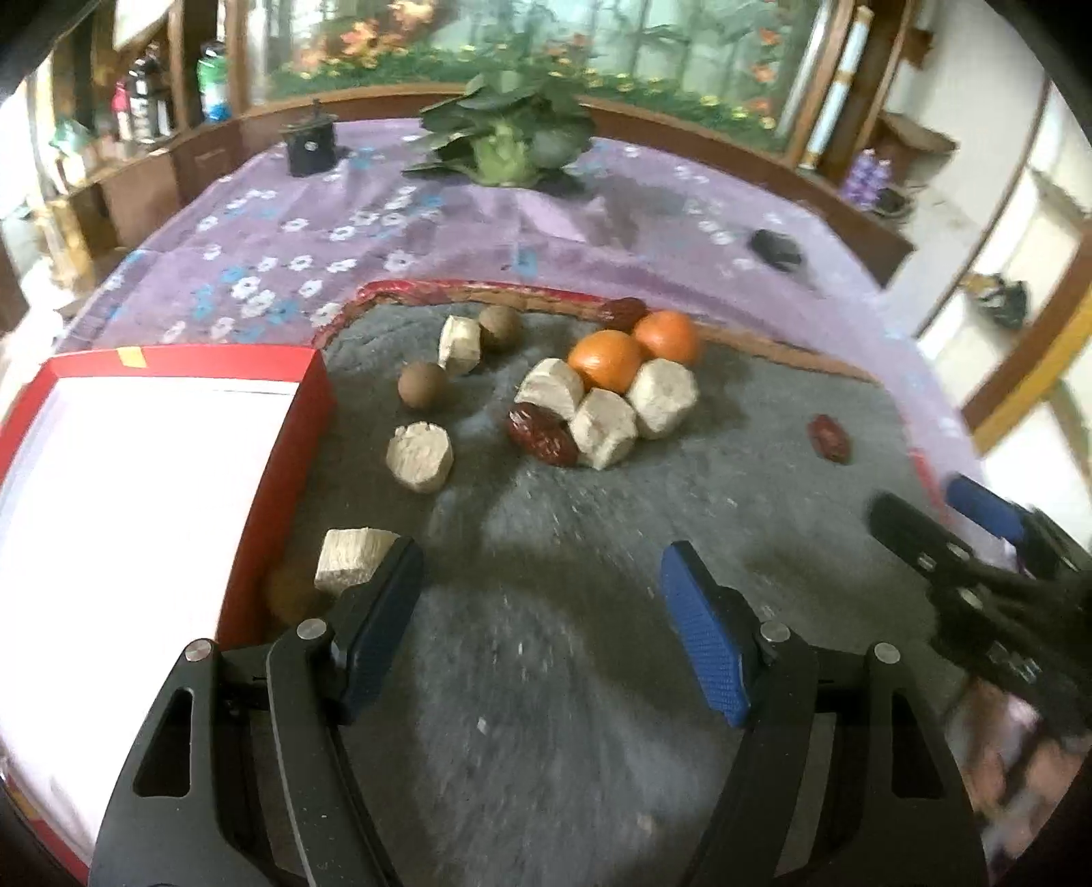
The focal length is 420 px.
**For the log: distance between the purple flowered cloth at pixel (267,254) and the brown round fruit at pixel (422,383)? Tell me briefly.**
About 8 inches.

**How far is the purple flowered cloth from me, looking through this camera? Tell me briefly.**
Around 10 inches.

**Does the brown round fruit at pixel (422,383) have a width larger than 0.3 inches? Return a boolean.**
True

